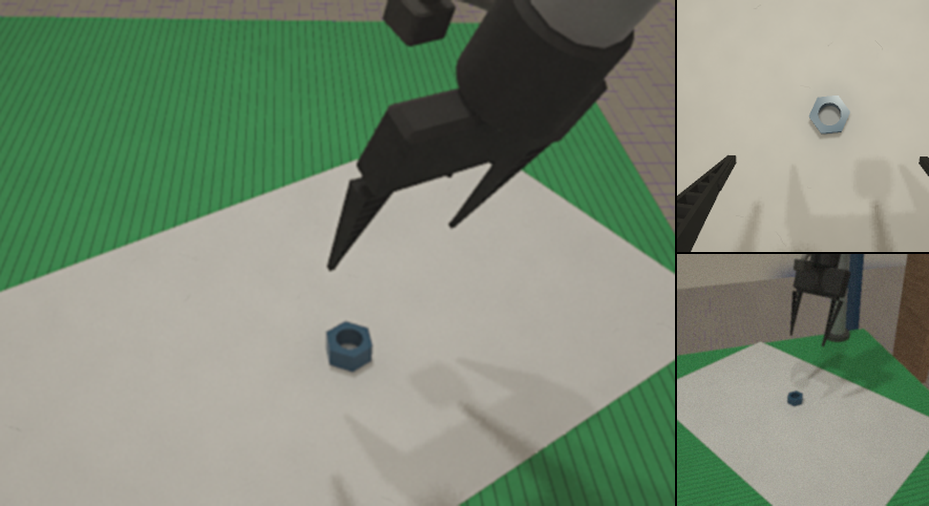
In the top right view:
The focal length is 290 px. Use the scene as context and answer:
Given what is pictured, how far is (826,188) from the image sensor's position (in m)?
0.319

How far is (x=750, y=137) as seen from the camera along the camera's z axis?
33.2 centimetres

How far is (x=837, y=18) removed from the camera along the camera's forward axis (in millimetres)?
336

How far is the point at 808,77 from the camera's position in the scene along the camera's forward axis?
13.08 inches

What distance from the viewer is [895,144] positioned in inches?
12.45

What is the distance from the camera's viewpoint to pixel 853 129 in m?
0.322

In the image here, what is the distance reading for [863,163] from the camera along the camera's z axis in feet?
1.042
